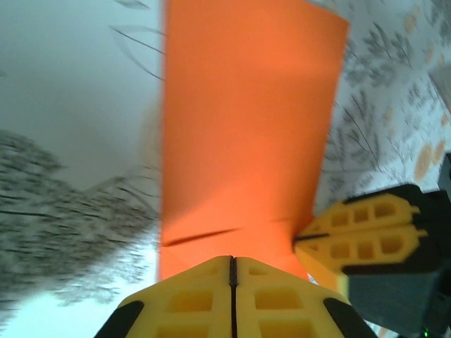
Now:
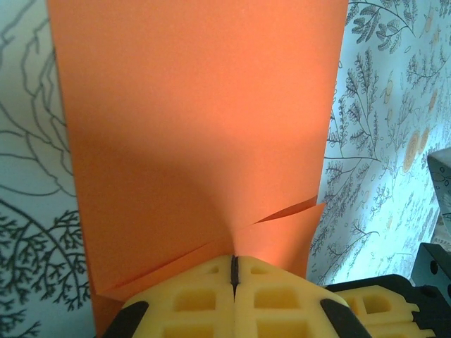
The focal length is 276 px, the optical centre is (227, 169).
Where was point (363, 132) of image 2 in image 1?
[364, 150]
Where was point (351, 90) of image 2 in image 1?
[349, 120]
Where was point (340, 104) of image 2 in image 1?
[338, 132]
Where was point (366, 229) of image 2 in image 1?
hidden
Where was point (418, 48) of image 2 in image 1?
[418, 77]
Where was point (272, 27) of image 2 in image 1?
[280, 93]
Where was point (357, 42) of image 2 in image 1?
[352, 87]
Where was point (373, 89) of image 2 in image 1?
[371, 116]
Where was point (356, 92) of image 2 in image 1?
[353, 121]
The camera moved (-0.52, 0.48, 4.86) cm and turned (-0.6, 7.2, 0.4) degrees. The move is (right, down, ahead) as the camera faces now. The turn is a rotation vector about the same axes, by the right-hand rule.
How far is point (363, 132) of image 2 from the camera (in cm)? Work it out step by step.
In image 1: (364, 150)
Lens distortion: small
Without the rotation = (364, 150) rotated by (0.6, -7.2, -0.4) degrees = (323, 147)
Parallax in x = 323 - 363 = -40 px
Pixels from centre = 323 - 227 = 96 px
Depth = (focal length · move right - pixels from centre · move ahead) / parallax = (276 · (-0.52) - 96 · 4.86) / (-40) = (-143.52 - 466.56) / (-40) = -610.08 / (-40) = 15.3 cm
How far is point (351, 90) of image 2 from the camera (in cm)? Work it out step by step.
In image 1: (349, 120)
Lens distortion: small
Without the rotation = (349, 120) rotated by (0.6, -7.2, -0.4) degrees = (309, 119)
Parallax in x = 309 - 351 = -42 px
Pixels from centre = 309 - 227 = 82 px
Depth = (focal length · move right - pixels from centre · move ahead) / parallax = (276 · (-0.52) - 82 · 4.86) / (-42) = (-143.52 - 398.52) / (-42) = -542.04 / (-42) = 12.9 cm
